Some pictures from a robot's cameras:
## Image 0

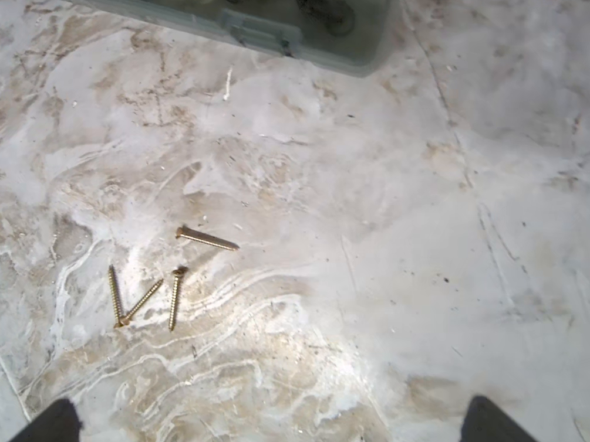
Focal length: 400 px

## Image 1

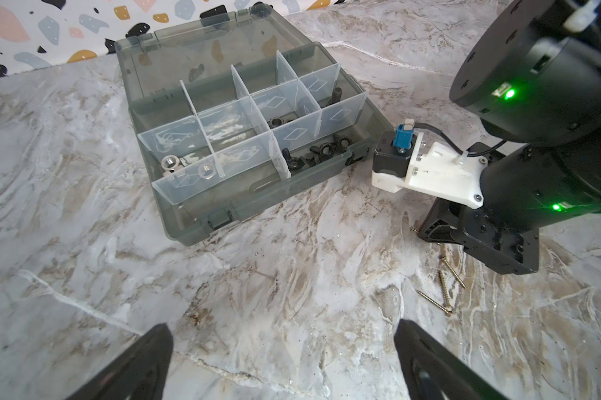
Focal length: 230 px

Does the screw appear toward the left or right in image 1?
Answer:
Right
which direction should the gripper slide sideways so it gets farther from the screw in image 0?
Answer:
Right
